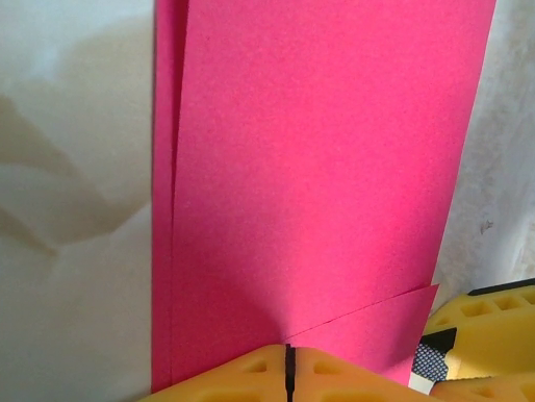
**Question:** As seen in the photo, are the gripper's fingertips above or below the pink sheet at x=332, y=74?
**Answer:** below

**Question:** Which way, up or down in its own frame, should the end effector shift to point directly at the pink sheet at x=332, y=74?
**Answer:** up

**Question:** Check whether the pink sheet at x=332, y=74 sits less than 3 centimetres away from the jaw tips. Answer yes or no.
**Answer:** no

